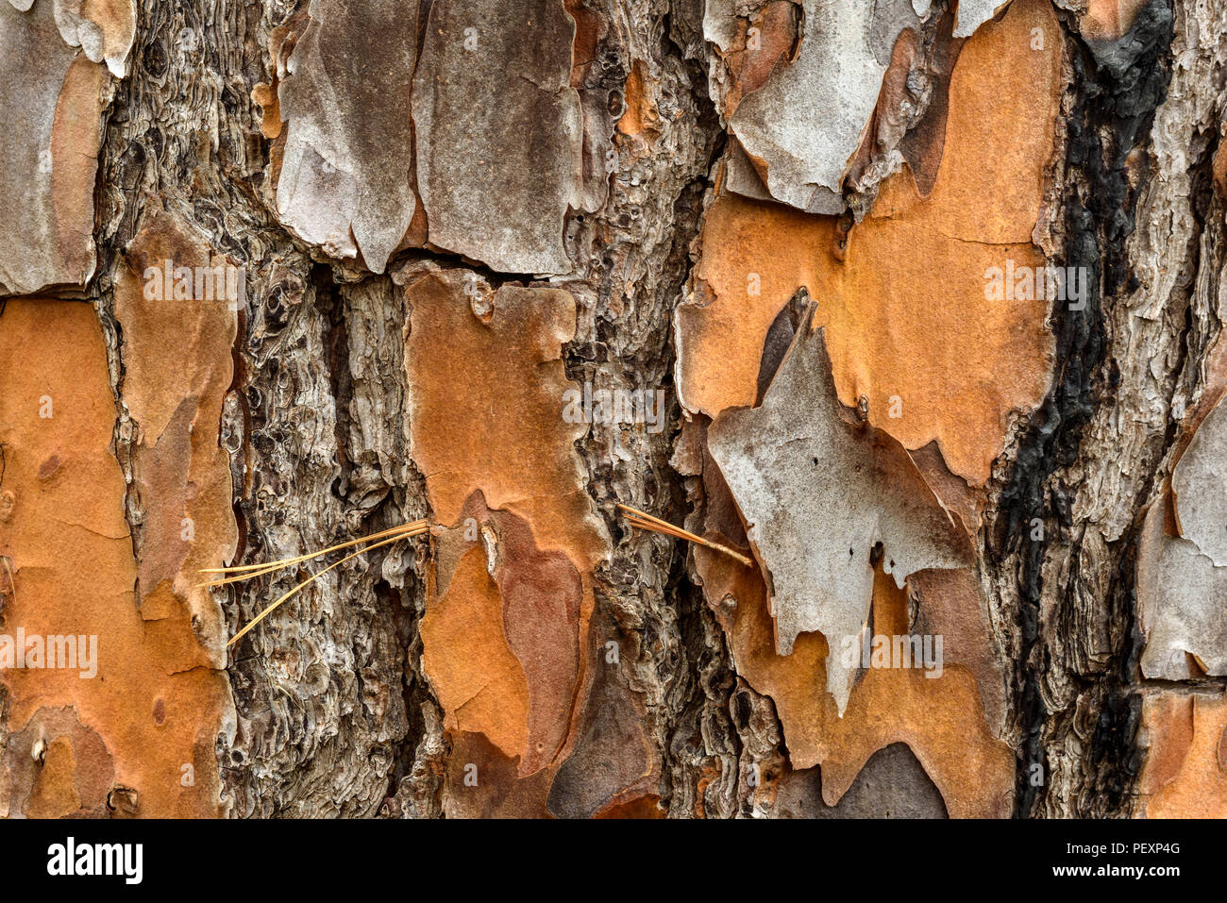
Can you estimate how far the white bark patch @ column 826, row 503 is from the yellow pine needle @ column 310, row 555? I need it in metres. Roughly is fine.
0.17
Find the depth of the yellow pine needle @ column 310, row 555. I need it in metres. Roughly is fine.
0.34
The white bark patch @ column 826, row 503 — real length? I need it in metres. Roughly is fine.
0.11
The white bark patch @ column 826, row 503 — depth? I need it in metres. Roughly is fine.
0.33
